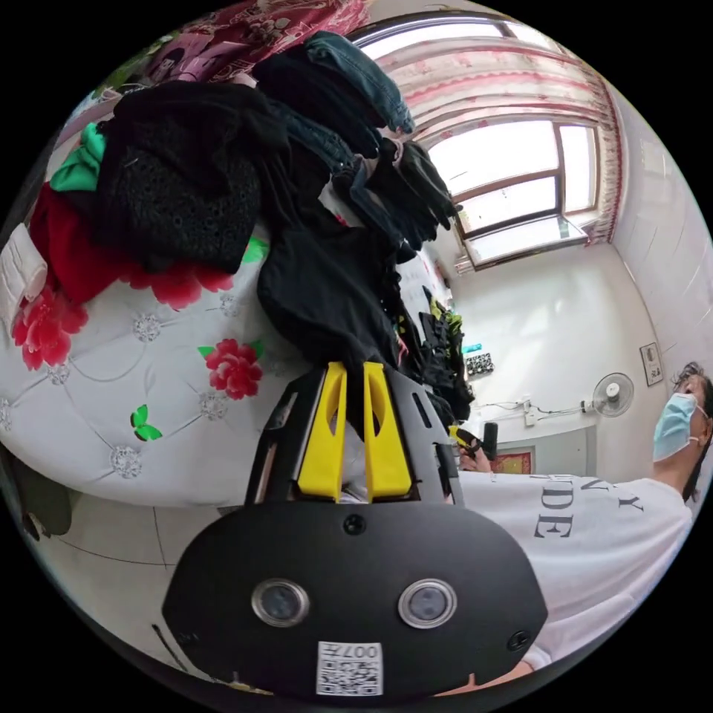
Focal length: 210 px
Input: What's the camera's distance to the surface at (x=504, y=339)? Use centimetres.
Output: About 241.8 centimetres from the camera.
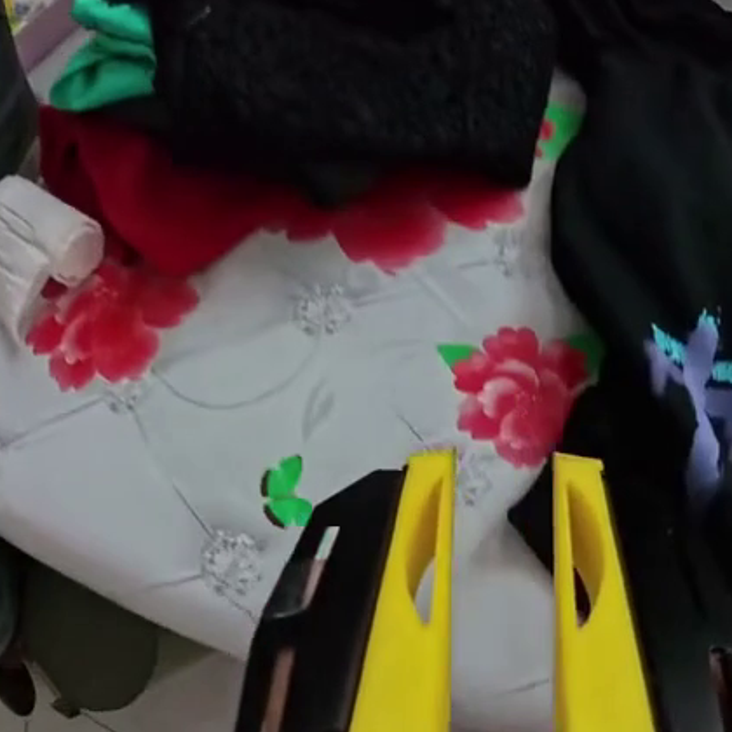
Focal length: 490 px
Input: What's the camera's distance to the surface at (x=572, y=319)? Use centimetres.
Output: About 30.8 centimetres from the camera.
